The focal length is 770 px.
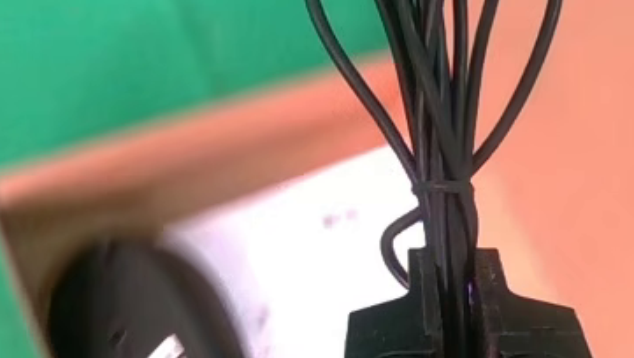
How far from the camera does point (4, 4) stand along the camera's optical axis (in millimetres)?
357

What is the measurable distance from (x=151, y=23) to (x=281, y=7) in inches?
2.53

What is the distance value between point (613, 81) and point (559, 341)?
26.8 cm

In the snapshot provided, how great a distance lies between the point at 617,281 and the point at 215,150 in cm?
18.1

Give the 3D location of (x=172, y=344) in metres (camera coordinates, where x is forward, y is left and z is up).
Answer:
(0.293, 0.054, -0.063)

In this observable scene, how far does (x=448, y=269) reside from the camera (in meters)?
0.142

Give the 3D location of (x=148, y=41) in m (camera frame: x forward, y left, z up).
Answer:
(0.370, 0.075, 0.061)

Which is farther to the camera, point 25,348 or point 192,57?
point 192,57

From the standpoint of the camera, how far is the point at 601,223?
33.0 cm

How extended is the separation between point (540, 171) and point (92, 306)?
0.637 ft

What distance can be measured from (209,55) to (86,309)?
137 mm

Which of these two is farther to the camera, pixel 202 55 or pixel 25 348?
pixel 202 55

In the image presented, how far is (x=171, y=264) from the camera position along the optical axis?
0.309 metres

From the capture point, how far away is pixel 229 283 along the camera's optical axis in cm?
32.3

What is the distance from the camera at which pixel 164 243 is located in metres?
0.318

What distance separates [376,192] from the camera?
14.03 inches

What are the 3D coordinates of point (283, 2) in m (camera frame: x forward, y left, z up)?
(0.399, 0.015, 0.087)

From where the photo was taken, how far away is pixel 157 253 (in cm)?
31.1

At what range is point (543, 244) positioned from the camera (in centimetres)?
32.2

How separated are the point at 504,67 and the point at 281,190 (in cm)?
11.4
